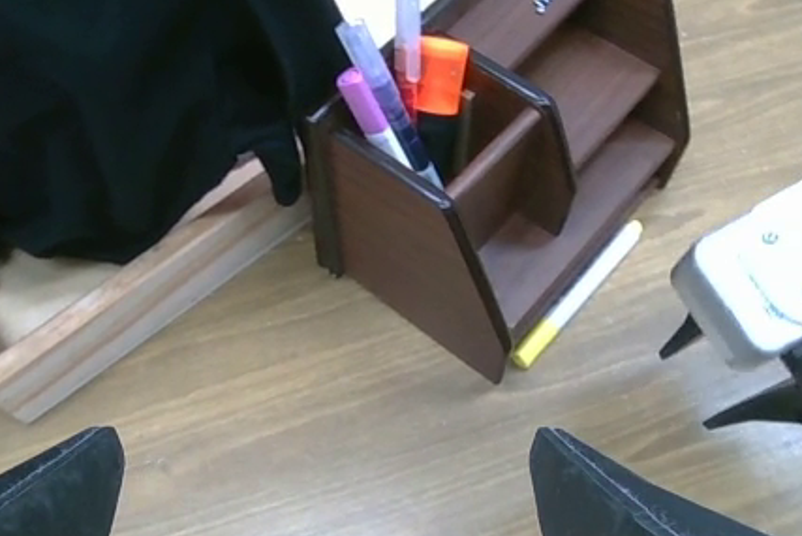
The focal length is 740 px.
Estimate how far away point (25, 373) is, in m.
0.410
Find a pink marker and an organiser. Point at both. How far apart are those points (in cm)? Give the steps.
Pink marker: pixel (352, 83), depth ≈ 33.2 cm
Organiser: pixel (568, 31), depth ≈ 42.1 cm
Offset in the image plane ≈ 13.9 cm
Depth offset = 42.1 − 33.2 = 8.9 cm
Total distance = √(offset in the image plane² + depth offset²) = √(13.9² + 8.9²) = 16.5 cm
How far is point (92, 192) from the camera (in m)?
0.380
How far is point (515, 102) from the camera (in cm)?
35.7
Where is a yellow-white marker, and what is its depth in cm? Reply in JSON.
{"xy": [622, 243], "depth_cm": 45.5}
